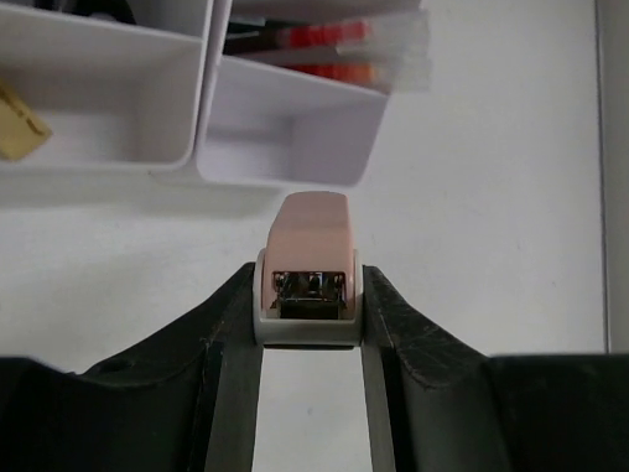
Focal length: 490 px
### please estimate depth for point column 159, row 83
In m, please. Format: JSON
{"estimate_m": 0.217}

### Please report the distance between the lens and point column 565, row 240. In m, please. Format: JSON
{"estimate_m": 0.526}

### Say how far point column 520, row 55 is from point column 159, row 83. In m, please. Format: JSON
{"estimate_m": 0.379}

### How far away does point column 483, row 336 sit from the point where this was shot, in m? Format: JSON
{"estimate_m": 0.448}

